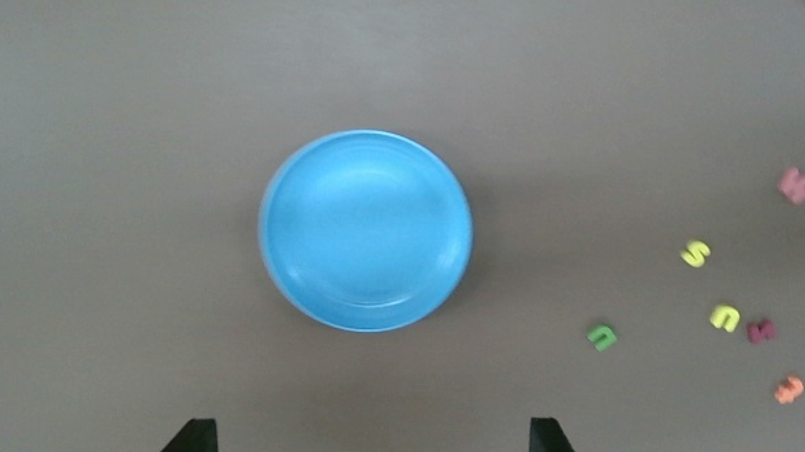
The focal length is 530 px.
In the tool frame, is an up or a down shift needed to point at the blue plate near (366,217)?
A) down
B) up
B

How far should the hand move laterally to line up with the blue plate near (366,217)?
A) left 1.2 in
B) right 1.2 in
A

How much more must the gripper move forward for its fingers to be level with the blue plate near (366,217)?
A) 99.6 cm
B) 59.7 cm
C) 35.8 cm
C

